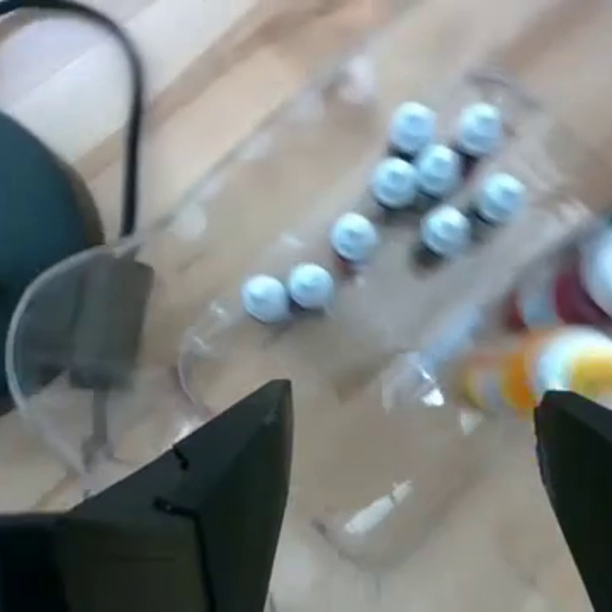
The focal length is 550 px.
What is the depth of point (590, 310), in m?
0.18
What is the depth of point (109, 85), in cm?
28.8
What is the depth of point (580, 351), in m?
0.16
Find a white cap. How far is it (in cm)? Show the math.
Pixel: (266, 300)
Endpoints: (242, 299), (288, 299)
Span in the image = 288 − 242 = 46 px
Physical span ≈ 1.9 cm
Depth = focal length × physical span / span in the image = 550 × 1.9 / 46 = 22.7 cm
